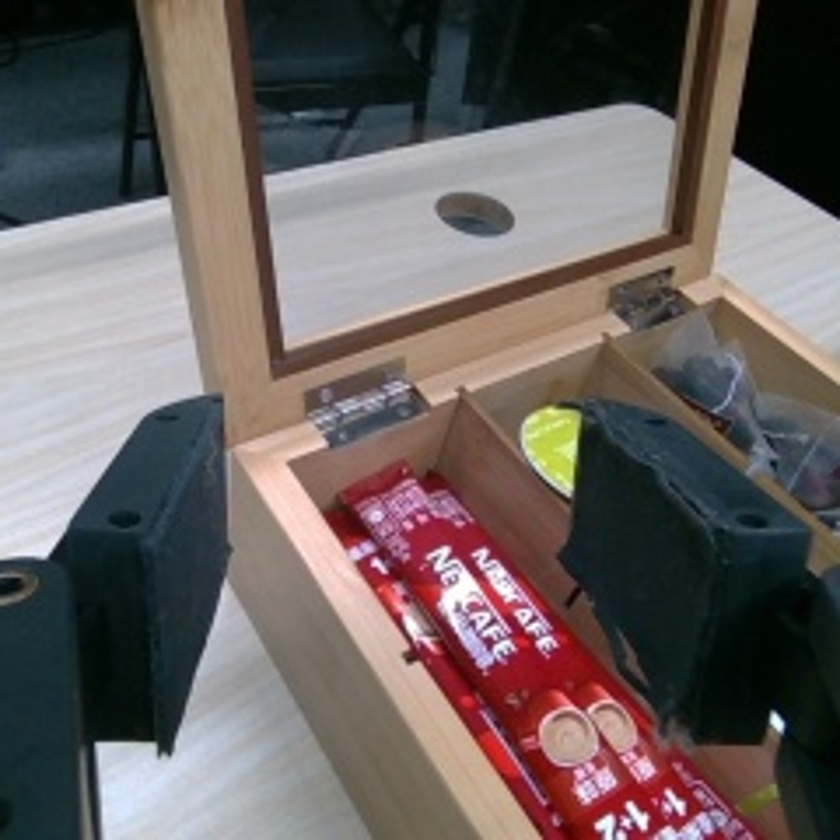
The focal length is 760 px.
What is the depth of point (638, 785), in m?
0.190
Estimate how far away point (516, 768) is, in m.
0.195
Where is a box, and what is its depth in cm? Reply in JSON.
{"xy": [523, 341], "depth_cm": 27.4}
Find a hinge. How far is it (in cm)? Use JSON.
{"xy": [362, 404], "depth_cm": 24.4}
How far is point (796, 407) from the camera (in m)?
0.284
